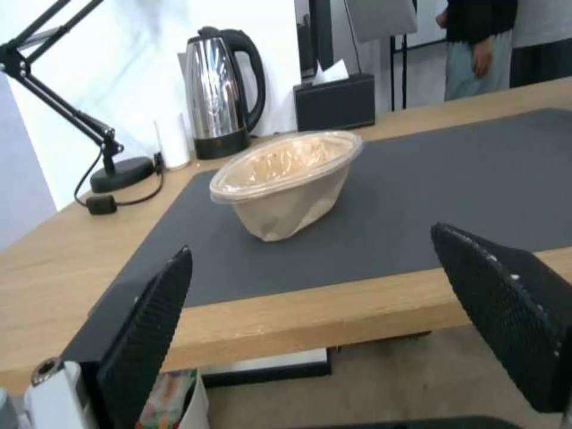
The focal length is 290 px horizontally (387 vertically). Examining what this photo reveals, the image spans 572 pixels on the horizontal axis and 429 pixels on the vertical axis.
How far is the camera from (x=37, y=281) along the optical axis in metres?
0.401

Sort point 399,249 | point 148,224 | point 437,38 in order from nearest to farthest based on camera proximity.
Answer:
point 399,249, point 148,224, point 437,38

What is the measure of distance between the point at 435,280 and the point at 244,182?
0.258 m

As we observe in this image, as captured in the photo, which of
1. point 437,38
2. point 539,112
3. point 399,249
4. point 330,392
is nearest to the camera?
point 399,249

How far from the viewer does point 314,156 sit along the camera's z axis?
448 millimetres

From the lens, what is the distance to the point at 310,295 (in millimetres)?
281

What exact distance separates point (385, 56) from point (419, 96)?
406 millimetres

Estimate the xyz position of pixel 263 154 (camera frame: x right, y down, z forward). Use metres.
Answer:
(-0.037, -0.079, 0.452)

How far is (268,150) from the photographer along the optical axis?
0.458 meters

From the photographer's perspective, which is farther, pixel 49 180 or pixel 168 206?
pixel 49 180

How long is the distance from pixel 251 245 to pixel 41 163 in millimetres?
921

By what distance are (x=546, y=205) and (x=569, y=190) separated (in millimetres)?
49

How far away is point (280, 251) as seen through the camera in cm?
34.6

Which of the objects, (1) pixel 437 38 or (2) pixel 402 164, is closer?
(2) pixel 402 164

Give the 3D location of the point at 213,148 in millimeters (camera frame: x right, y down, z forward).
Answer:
(-196, -146, 766)

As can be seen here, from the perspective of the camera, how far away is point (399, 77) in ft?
8.040

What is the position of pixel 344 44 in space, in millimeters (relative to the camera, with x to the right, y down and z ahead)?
(511, -1172, 2520)

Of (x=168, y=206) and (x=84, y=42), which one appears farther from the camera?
(x=84, y=42)

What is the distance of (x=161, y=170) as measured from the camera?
2.407 feet

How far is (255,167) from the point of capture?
0.438 m

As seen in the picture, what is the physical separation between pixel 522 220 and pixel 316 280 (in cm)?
23.6

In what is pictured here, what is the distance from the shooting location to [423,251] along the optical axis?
0.982 feet

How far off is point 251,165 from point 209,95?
0.366 m
